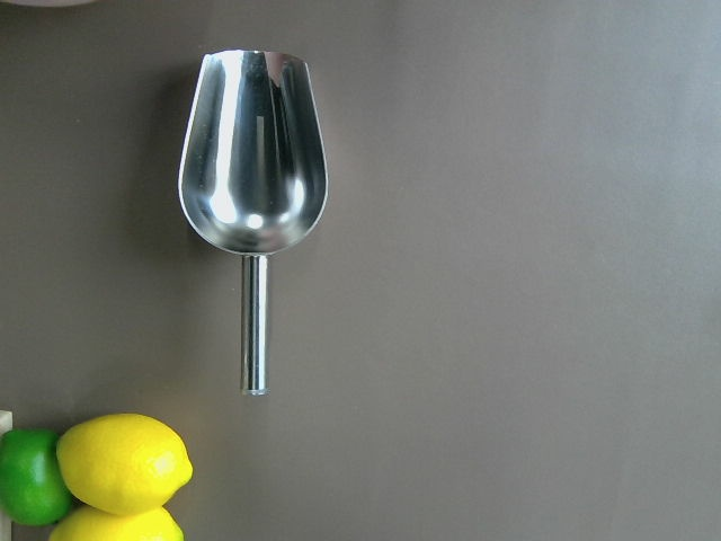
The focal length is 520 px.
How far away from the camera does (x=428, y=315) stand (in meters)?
0.42

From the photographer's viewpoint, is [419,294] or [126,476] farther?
[419,294]

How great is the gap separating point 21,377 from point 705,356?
1.836 ft

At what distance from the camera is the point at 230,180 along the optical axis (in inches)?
14.32

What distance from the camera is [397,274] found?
41.2 cm

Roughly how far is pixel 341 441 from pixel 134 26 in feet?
1.14

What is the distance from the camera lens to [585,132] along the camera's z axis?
41.3 cm

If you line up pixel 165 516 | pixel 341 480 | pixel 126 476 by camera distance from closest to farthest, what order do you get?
pixel 126 476 → pixel 165 516 → pixel 341 480

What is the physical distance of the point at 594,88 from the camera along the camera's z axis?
1.341ft

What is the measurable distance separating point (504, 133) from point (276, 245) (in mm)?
197

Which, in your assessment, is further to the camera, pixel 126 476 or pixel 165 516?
pixel 165 516

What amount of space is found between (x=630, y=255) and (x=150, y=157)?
386 mm

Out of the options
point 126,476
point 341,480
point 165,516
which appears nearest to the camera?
point 126,476

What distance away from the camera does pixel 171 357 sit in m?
0.40

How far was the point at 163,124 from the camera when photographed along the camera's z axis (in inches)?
14.73

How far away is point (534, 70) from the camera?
40.1 cm

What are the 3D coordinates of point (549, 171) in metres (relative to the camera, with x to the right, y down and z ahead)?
(0.149, -0.077, 0.414)

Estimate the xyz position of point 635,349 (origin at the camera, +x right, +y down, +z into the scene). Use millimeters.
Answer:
(235, 70, 446)

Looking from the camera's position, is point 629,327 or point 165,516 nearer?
point 165,516

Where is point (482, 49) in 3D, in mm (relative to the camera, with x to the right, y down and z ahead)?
(91, -166, 394)

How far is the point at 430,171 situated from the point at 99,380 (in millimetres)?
299

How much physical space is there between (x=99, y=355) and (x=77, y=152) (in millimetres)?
150

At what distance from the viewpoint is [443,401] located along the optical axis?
0.43 meters
